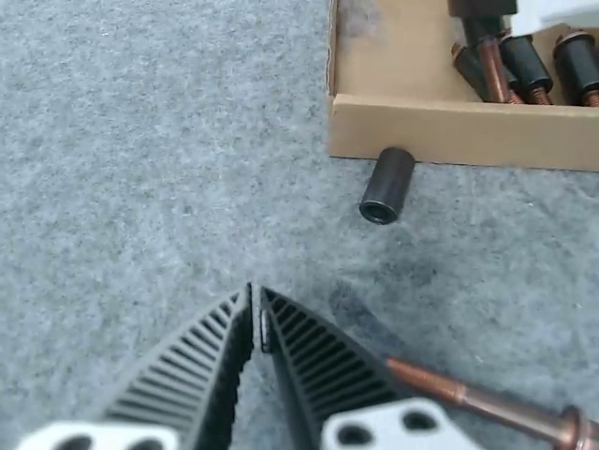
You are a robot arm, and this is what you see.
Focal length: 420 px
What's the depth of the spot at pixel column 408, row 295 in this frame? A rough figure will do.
0.18 metres

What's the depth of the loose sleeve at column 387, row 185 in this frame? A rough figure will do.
0.19 metres

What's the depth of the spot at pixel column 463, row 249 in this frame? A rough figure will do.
0.19 metres

